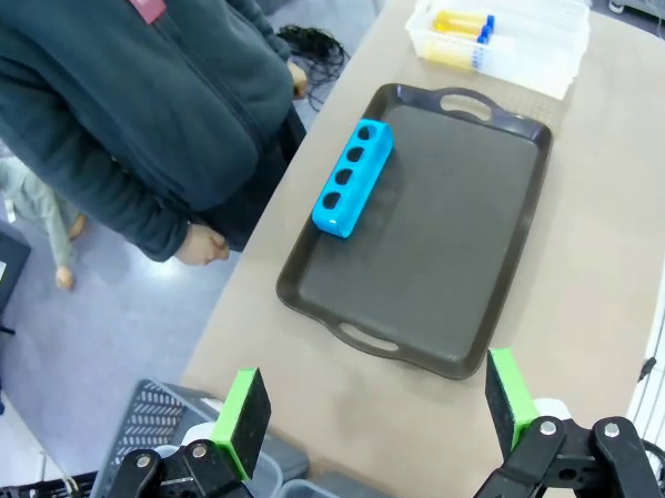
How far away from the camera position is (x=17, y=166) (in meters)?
1.64

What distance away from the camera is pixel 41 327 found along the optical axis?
74.55 inches

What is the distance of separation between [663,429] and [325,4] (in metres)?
2.51

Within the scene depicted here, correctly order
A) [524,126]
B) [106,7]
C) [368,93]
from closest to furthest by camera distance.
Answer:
[106,7], [524,126], [368,93]

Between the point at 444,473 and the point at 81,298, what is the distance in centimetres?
206.5

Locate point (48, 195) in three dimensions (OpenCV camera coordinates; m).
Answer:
(-1.487, -0.286, 1.732)

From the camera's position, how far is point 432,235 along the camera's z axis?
0.54 m

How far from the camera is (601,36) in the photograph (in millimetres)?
579

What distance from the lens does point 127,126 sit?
1.543 ft

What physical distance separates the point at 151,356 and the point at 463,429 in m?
1.54

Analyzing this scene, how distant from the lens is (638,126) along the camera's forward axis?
0.51 metres

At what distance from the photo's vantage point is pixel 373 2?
1.93 m

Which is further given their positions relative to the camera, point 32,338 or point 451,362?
point 32,338

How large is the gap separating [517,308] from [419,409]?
7.11 inches

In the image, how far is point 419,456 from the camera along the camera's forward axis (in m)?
0.45

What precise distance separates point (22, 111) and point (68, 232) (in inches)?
78.37

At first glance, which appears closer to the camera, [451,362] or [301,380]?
[451,362]

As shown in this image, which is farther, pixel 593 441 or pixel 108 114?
pixel 108 114

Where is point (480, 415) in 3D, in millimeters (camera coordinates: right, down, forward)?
(182, 205, 446)

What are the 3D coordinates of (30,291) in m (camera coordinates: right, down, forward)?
(-1.904, 0.255, 2.028)

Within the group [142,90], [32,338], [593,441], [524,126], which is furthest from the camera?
[32,338]

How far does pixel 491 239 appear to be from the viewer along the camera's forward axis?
1.686ft

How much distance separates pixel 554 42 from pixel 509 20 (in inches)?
3.90
